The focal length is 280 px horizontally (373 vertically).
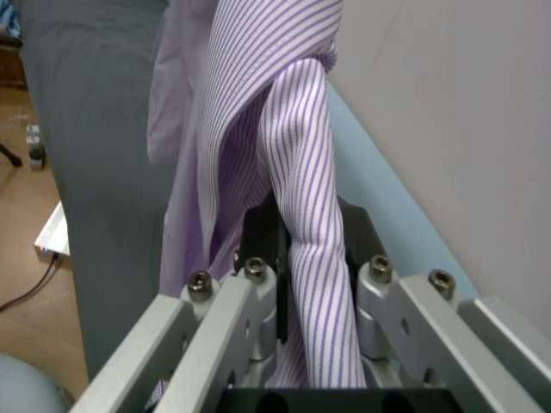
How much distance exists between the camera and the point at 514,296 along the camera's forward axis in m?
0.544
